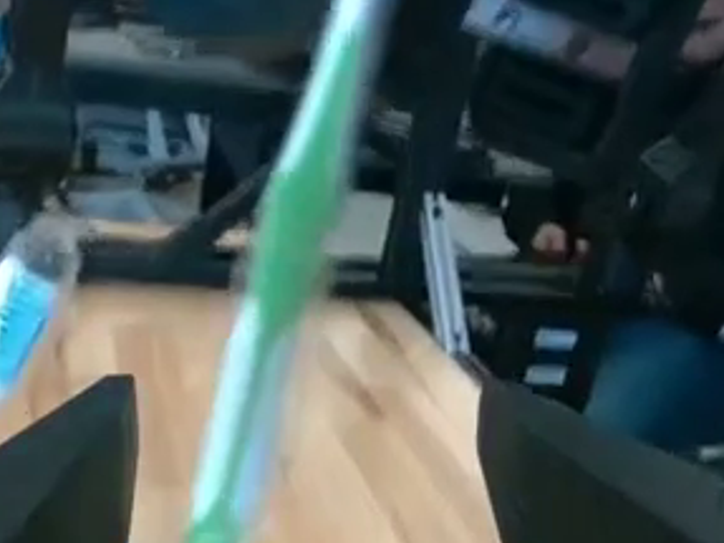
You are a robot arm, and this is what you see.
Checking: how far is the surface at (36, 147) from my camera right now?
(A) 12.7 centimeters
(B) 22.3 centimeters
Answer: (B) 22.3 centimeters
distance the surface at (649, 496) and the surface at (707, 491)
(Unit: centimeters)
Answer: 0.6 centimeters
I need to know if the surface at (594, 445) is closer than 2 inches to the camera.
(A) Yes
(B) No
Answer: (B) No
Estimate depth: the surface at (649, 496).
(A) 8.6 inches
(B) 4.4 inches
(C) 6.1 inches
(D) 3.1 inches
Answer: (D) 3.1 inches
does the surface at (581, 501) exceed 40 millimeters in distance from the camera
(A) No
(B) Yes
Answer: (B) Yes
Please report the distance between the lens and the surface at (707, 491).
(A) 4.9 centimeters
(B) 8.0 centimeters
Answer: (B) 8.0 centimeters
